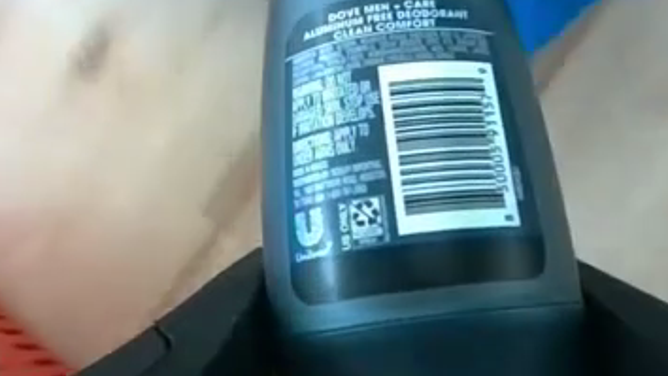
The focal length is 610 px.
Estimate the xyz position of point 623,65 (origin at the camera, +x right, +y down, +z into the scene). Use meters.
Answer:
(0.084, -0.036, 0.173)

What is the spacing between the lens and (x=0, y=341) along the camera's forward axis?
6.49 inches

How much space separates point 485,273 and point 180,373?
3.6 centimetres

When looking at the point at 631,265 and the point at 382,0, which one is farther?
the point at 631,265

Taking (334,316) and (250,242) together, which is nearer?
(334,316)

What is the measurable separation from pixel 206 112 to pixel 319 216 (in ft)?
0.383

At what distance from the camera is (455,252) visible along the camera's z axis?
0.073 m

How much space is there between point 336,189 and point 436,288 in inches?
0.71

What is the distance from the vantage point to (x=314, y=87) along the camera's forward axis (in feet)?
0.286

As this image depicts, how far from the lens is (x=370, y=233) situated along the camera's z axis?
0.249ft

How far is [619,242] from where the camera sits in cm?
16.6

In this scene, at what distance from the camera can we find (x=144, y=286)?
18.2 centimetres

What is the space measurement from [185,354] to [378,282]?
23mm

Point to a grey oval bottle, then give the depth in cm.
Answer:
[408, 108], 8.0 cm

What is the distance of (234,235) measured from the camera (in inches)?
7.10

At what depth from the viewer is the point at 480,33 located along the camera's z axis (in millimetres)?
86

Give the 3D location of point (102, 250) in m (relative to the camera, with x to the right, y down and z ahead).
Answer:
(-0.069, 0.018, 0.185)
